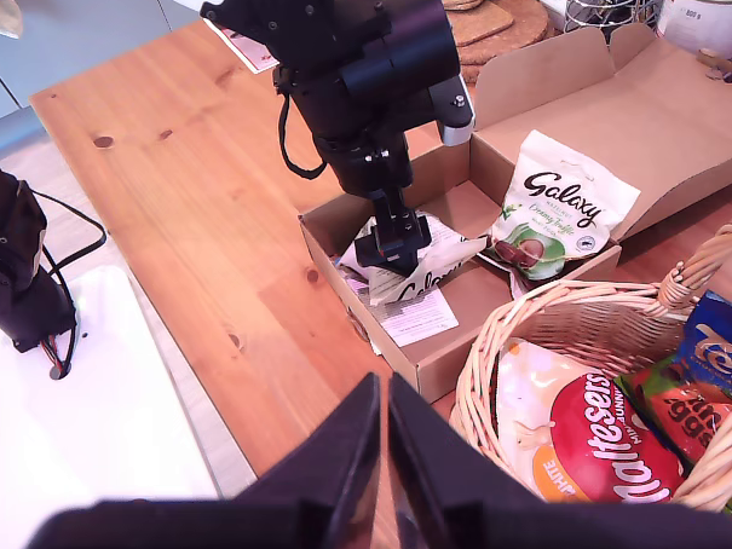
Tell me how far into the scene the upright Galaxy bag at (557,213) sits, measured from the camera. 18.7 inches.
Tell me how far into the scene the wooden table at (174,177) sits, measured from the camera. 26.7 inches.
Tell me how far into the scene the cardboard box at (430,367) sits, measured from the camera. 15.7 inches.
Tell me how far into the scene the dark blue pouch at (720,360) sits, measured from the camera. 12.5 inches.
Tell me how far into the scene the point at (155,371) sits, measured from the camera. 19.5 inches.
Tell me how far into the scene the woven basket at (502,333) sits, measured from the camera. 13.7 inches.
